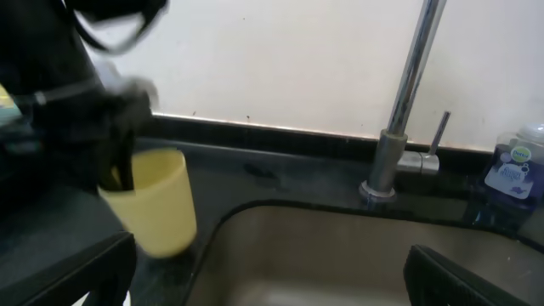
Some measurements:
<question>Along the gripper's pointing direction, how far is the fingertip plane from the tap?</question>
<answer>About 10.6 inches</answer>
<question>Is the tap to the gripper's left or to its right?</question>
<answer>Right</answer>
